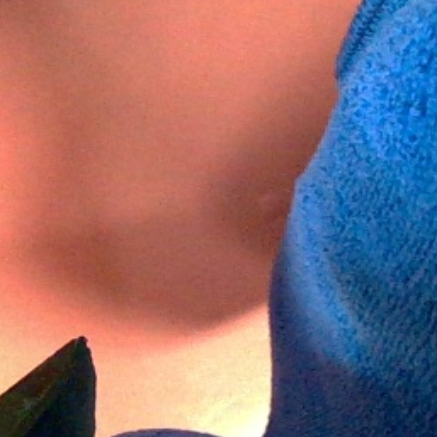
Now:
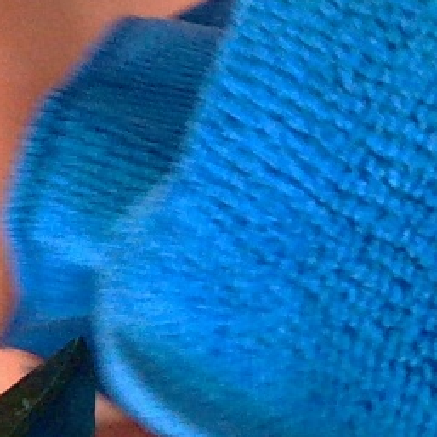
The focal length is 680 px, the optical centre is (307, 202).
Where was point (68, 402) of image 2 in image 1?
on the gripper
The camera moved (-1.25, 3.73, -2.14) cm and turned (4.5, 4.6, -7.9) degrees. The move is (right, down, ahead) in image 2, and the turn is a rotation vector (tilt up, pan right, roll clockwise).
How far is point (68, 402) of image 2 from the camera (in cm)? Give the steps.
In image 1: it moves with the camera, so can't triangulate
Depth by eye ≈ 8.7 cm
